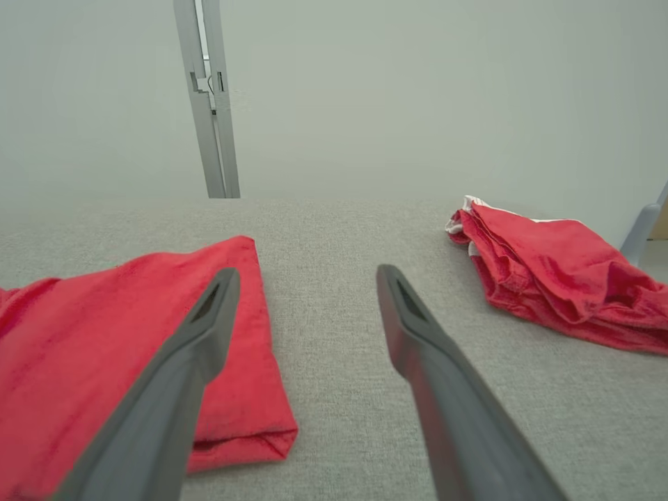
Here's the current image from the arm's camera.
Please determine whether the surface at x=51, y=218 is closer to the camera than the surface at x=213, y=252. No.
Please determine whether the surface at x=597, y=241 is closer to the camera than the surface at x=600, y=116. Yes.
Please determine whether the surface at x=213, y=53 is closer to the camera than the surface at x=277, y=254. No.
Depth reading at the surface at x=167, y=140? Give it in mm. 701 mm.
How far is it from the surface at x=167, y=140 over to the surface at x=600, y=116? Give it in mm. 884 mm.
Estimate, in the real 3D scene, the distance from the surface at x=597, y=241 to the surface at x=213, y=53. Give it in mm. 658 mm.
